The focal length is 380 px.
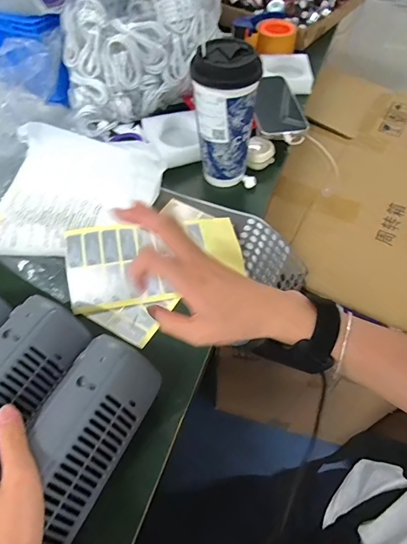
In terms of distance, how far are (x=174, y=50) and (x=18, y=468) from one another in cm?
57.1

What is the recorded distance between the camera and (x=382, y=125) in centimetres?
82.0

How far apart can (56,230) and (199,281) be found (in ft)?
0.864

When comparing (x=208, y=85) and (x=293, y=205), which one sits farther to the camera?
(x=293, y=205)

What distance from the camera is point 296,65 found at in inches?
30.08

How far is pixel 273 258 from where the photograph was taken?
525 mm

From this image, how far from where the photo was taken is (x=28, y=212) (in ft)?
1.656

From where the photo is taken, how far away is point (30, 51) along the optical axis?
58.1cm

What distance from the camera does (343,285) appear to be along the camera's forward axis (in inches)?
23.29

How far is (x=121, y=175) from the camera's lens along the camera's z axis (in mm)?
523

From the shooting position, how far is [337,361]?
32.1cm

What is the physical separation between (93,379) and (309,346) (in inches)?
7.39

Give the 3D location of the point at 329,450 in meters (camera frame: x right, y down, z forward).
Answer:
(0.154, 0.218, 0.464)

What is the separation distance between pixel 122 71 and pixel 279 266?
0.369 meters

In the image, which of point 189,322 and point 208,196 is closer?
point 189,322

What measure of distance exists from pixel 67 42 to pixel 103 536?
631 mm

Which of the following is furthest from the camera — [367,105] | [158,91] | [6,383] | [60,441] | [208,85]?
[367,105]

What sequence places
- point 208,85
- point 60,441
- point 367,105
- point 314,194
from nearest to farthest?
point 60,441
point 208,85
point 314,194
point 367,105

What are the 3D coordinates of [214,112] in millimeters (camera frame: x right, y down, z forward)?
(14, -197, 467)

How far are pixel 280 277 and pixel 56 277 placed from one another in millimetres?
293

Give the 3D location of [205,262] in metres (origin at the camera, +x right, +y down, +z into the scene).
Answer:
(0.002, -0.008, 0.321)

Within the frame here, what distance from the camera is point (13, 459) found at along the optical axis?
279 mm

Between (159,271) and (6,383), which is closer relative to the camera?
(159,271)
